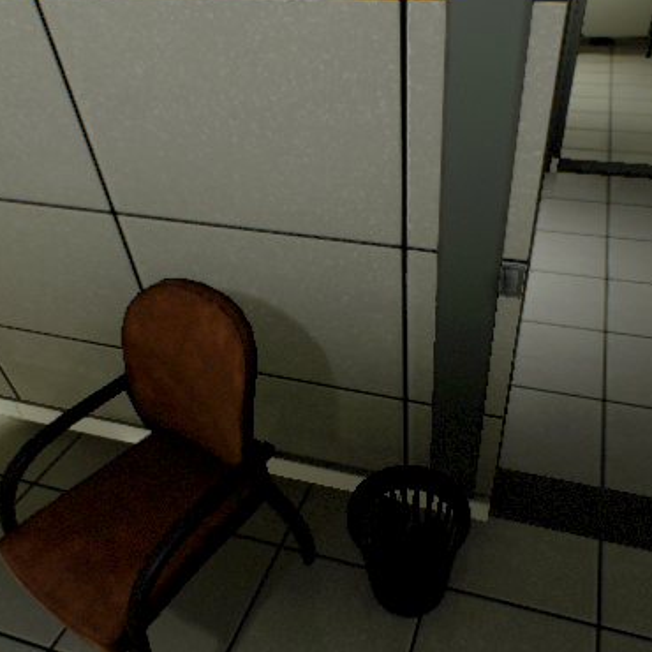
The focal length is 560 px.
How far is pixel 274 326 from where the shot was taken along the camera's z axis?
5.48 ft

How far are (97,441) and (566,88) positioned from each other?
3.62 meters

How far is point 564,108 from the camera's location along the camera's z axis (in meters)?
3.95

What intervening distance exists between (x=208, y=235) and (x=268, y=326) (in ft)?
0.98

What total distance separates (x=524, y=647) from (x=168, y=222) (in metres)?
1.52

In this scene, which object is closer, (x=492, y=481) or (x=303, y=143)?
(x=303, y=143)

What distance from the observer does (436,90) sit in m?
1.15

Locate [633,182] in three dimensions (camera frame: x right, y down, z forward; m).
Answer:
(2.18, -1.00, 3.94)

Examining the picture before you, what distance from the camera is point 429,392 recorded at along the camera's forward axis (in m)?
1.59

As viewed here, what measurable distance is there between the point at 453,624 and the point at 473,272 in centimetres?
101

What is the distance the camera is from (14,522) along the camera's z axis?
4.73 feet

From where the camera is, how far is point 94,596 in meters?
1.24

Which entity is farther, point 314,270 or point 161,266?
point 161,266

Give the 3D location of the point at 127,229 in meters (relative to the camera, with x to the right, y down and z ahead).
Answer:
(-0.54, -0.25, 1.67)

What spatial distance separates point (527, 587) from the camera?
158 cm

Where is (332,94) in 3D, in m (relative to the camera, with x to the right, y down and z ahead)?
(0.02, -0.47, 1.24)

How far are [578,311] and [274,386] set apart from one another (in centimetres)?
171

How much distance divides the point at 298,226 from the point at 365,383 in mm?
498

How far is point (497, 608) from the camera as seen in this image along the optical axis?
153cm

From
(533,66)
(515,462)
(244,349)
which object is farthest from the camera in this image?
(515,462)

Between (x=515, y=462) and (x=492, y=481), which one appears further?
(x=515, y=462)

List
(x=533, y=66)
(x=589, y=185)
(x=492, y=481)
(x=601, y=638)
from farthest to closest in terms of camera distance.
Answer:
1. (x=589, y=185)
2. (x=492, y=481)
3. (x=601, y=638)
4. (x=533, y=66)

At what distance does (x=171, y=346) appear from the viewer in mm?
1456
